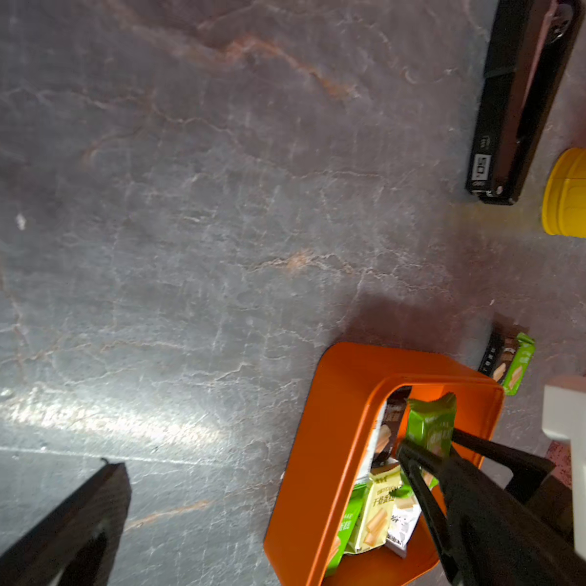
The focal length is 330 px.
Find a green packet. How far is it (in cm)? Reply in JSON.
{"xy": [431, 418], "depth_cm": 25.5}
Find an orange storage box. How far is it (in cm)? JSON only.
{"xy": [359, 373], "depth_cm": 22.4}
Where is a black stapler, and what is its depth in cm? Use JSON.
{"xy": [535, 27], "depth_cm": 24.3}
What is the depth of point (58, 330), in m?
0.15
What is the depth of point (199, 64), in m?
0.16
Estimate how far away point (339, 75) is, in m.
0.20
